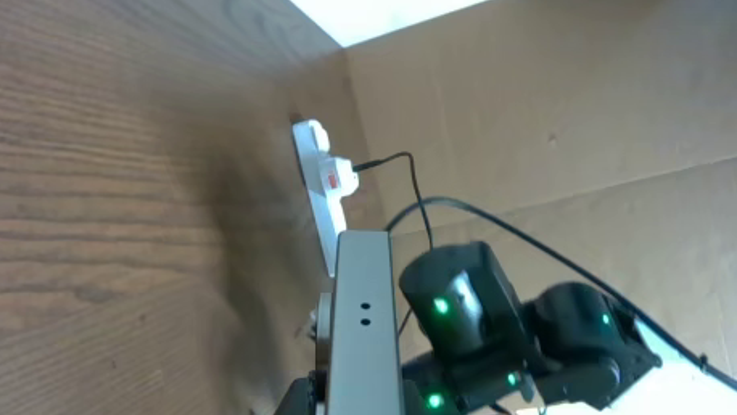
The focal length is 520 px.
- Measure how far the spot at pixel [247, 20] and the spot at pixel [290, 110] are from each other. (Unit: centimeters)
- 12.5 cm.
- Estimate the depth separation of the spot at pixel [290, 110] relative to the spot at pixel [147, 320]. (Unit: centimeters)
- 36.7 cm.
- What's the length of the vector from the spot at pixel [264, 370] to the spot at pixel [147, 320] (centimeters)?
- 15.9 cm.
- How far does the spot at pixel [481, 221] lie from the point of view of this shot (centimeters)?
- 105.4 cm.
